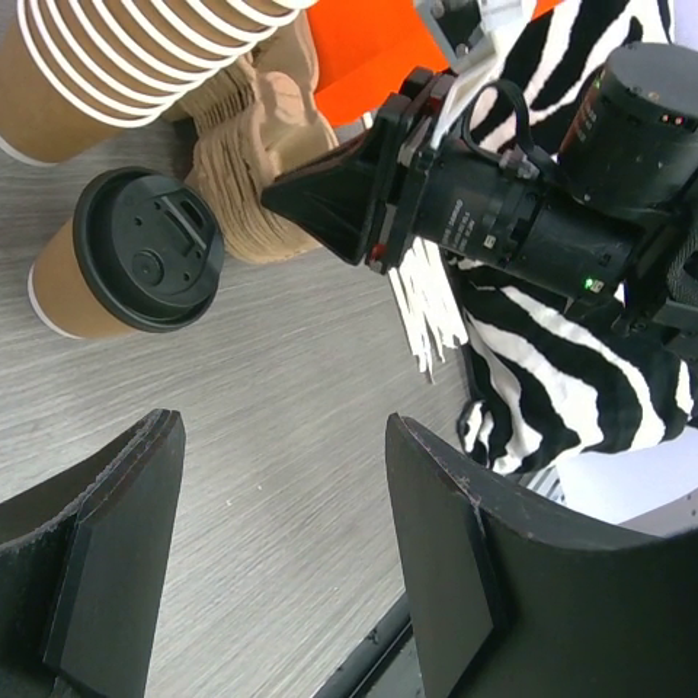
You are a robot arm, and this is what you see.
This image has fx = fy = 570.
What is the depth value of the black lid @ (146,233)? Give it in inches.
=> 11.4 in
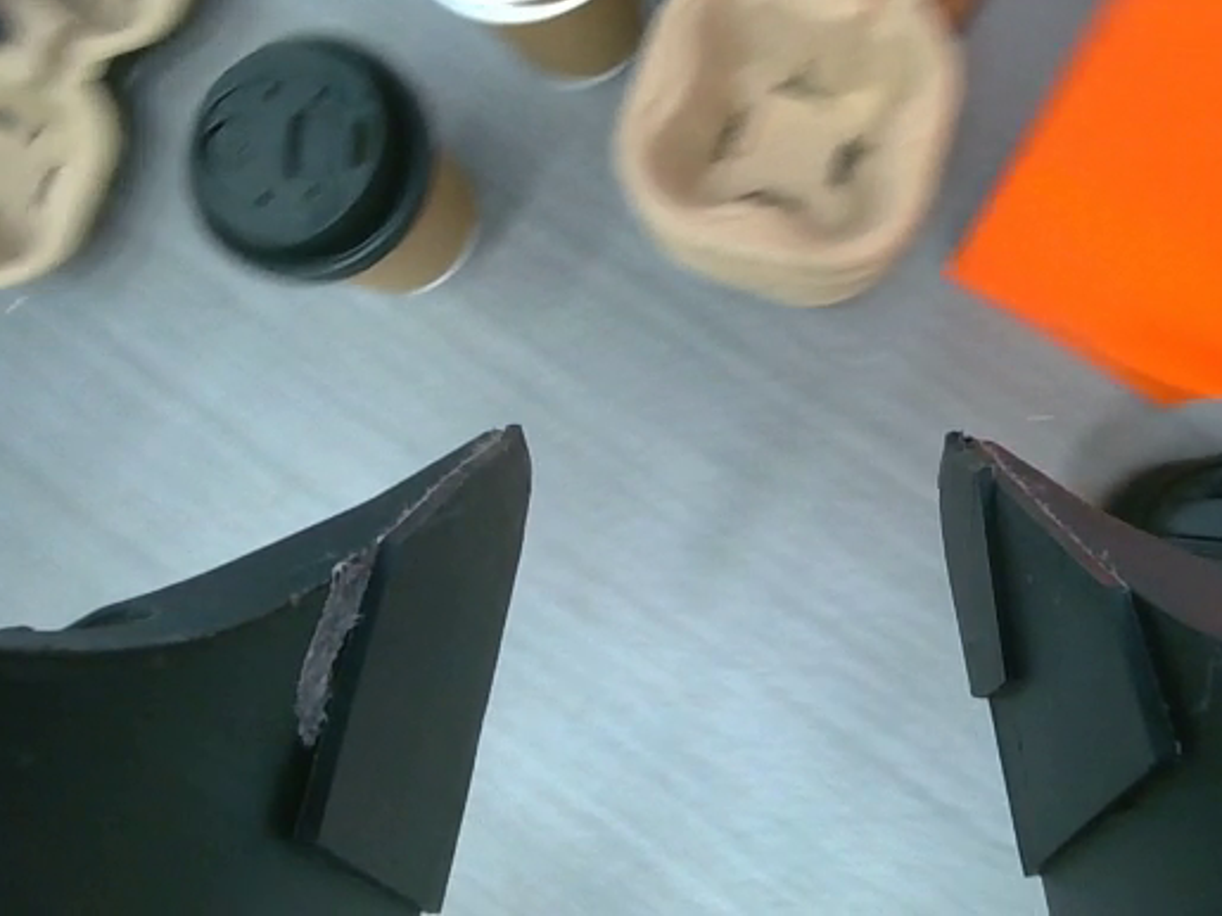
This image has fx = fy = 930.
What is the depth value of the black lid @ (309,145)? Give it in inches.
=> 12.4 in
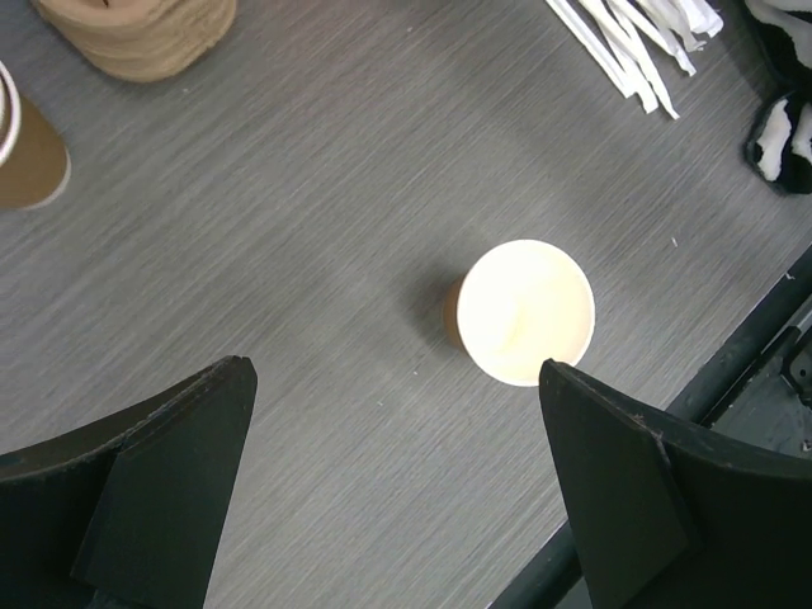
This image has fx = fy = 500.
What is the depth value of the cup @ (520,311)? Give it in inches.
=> 11.8 in
